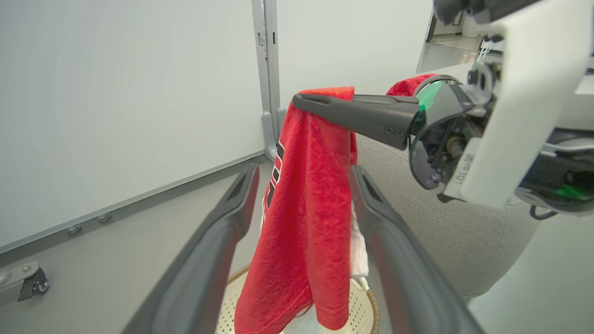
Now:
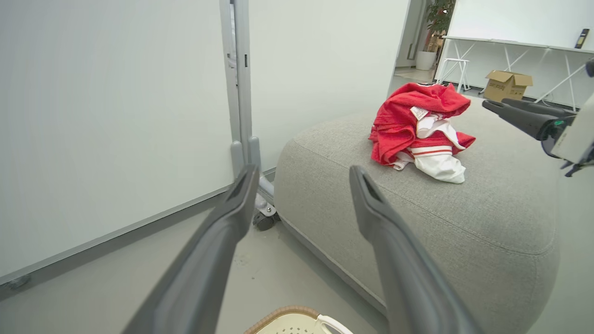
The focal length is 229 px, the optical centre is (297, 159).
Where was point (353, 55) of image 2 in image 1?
[380, 26]
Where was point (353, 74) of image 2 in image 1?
[380, 46]
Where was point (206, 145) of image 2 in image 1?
[241, 115]
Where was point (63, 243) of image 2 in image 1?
[134, 189]
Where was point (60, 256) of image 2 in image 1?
[132, 199]
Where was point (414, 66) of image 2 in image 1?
[459, 33]
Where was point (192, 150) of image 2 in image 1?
[229, 119]
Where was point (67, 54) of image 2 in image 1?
[133, 40]
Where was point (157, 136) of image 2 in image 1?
[202, 106]
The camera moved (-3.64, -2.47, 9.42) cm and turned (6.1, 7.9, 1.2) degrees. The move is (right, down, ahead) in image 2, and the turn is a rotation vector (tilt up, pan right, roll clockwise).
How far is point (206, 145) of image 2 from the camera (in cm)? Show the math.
Match in image 1: (241, 115)
Lens distortion: small
Without the rotation = (241, 115) rotated by (-6.1, -7.9, -1.2) degrees = (207, 140)
Parallax in y = 140 − 145 = -5 px, too small to triangulate
Estimated depth ≈ 68.3 cm
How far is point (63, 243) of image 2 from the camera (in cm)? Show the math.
Match in image 1: (134, 189)
Lens distortion: too large to triangulate
Estimated depth ≈ 51.3 cm
